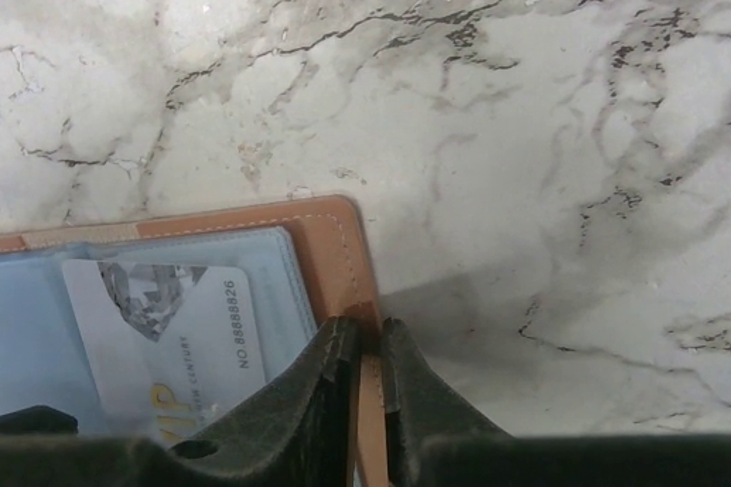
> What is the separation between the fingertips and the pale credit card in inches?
approx. 2.2 inches
